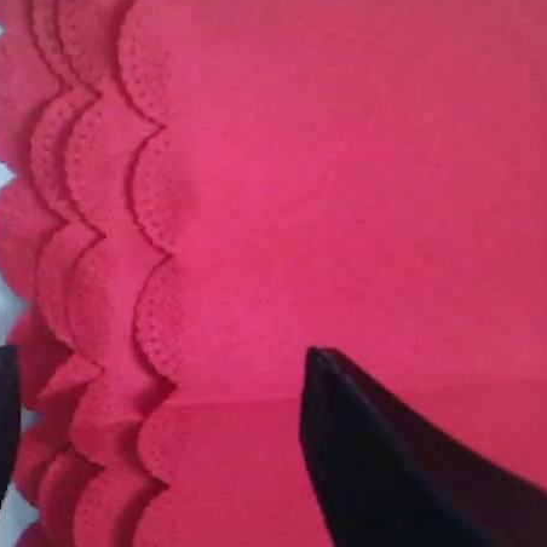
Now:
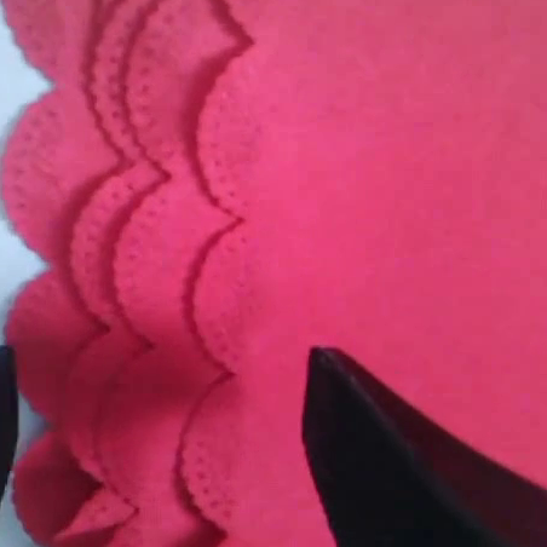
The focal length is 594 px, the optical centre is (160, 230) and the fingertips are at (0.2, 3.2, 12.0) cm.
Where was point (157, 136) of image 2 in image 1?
[87, 62]
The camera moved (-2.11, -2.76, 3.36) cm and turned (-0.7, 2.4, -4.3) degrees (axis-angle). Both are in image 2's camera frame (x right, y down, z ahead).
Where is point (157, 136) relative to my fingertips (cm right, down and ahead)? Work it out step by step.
In image 1: (87, 62)
Lens distortion: small
Without the rotation = (87, 62) rotated by (0.7, -2.4, 4.3) degrees = (75, 47)
Shift in y = 47 - 136 = -89 px
Pixels from centre = 47 - 230 = -183 px
Depth = (focal length * move down - pixels from centre * move ahead) / shift = (594 * (-2.76) - (-183) * 3.36) / (-89) = (-1639.44 - (-614.88)) / (-89) = -1024.56 / (-89) = 11.5 cm
Right of the camera = (x - centre x) * depth / focal length = (157 - 160) * 11.5 / 594 = -0.1 cm
Down from the camera = (y - centre y) * depth / focal length = (136 - 230) * 11.5 / 594 = -1.8 cm
From the fingertips = (right, down, depth) - fingertips = (-0.1, -1.8, 11.5) - (0.2, 3.2, 12.0) = (-0.3, -5.0, -0.5) cm
Would the fingertips close on that exact spot? no
